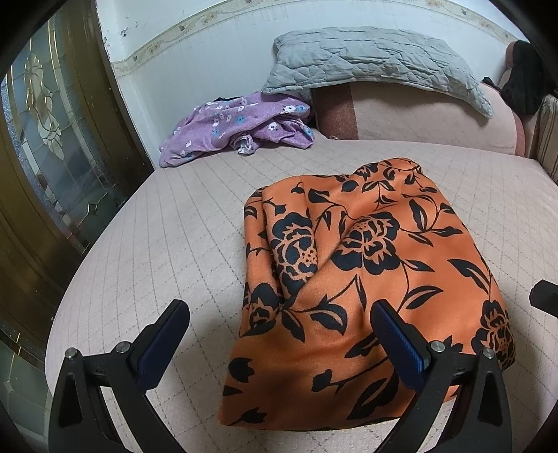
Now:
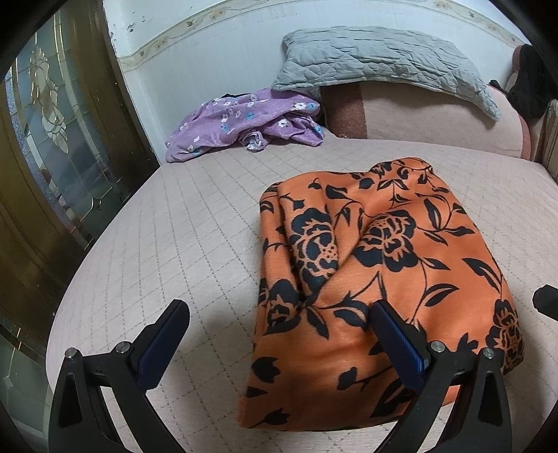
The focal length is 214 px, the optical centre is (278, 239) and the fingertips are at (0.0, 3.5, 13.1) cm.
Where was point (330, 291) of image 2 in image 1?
[307, 295]
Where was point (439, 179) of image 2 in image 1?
[427, 179]
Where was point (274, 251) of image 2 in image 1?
[255, 255]
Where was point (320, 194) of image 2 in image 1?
[302, 199]
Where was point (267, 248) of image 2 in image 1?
[249, 253]
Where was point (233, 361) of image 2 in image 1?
[221, 362]
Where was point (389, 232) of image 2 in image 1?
[370, 235]
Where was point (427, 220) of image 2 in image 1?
[412, 221]
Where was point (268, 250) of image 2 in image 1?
[250, 255]
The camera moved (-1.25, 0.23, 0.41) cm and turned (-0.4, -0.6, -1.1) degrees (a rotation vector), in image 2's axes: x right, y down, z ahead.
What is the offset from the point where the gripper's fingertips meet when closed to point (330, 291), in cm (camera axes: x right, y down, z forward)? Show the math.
Match in image 1: (307, 295)
Lens distortion: small
Without the rotation = (307, 295) rotated by (0.4, 0.6, 1.1) degrees = (308, 294)
Disparity in x = 308 - 330 = -22 px
Pixels from centre = 308 - 278 = 30 px
Depth = (focal length * move right - pixels from centre * move ahead) / disparity = (214 * (-1.25) - 30 * 0.41) / (-22) = (-267.5 - 12.3) / (-22) = -279.8 / (-22) = 12.7 cm
Right of the camera: about 3.2 cm
Down from the camera: about 3.2 cm
From the fingertips = (right, down, depth) - fingertips = (3.2, 3.2, 12.7) - (0.0, 3.5, 13.1) = (3.2, -0.3, -0.4) cm
Between the fingers? maybe
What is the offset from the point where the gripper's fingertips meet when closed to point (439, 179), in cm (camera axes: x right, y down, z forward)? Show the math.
Match in image 1: (427, 179)
Lens distortion: too large to triangulate
Depth by eye: about 21.1 cm
Right of the camera: about 20.8 cm
Down from the camera: about -7.7 cm
From the fingertips = (right, down, depth) - fingertips = (20.8, -7.7, 21.1) - (0.0, 3.5, 13.1) = (20.8, -11.2, 8.0) cm
Between the fingers? no
